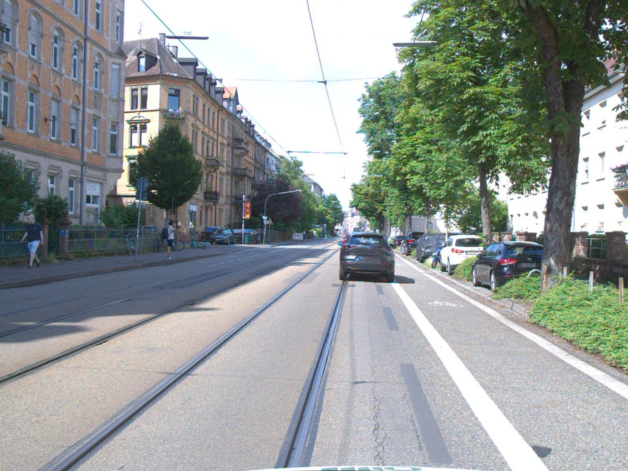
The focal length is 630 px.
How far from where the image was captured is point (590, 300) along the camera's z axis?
35.1 ft

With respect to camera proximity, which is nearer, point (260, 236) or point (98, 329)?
point (98, 329)

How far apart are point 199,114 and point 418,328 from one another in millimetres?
60828

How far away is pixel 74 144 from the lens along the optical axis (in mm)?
39748

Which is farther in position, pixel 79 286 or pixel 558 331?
pixel 79 286

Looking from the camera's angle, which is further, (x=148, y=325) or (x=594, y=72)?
(x=594, y=72)

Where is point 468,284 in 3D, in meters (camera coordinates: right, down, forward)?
(5.10, 1.54, 20.78)

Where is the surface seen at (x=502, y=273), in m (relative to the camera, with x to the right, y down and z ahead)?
(5.20, 1.01, 17.36)

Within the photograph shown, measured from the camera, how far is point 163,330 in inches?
371

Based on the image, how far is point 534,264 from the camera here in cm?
1733

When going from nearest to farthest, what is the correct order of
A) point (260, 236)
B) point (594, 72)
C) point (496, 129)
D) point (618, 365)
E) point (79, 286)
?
point (618, 365) < point (594, 72) < point (79, 286) < point (496, 129) < point (260, 236)

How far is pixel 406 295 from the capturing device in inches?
622

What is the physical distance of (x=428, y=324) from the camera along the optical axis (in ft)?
35.4

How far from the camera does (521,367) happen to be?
24.8 feet

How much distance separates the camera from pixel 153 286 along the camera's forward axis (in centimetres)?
1647

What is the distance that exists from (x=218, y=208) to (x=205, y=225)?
15.7 feet

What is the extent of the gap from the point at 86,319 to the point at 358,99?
1867 inches

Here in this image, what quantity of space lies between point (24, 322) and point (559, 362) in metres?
7.99

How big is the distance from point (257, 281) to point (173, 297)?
5104mm

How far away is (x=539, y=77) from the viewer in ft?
44.8

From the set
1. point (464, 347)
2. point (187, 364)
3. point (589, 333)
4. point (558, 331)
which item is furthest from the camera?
point (558, 331)

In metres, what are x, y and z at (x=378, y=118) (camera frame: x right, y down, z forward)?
(5.53, -9.59, 54.35)

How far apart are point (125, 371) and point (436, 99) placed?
18.1m
